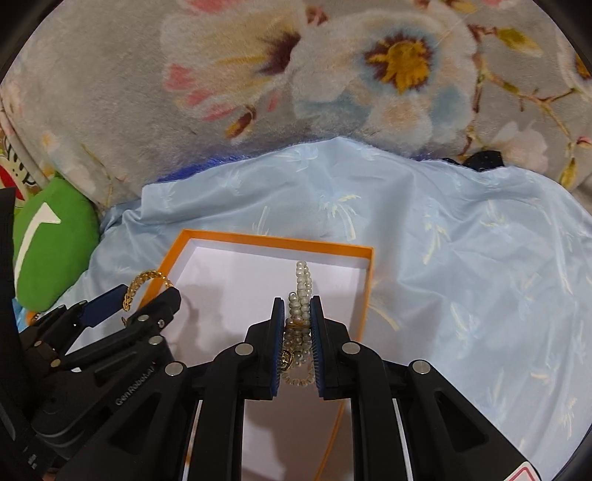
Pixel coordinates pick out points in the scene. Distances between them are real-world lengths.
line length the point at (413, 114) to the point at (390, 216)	13.0 cm
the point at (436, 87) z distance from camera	16.4 cm
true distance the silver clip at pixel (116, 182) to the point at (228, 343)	no silver clip visible
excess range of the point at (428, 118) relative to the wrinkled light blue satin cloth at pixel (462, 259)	3.4 cm
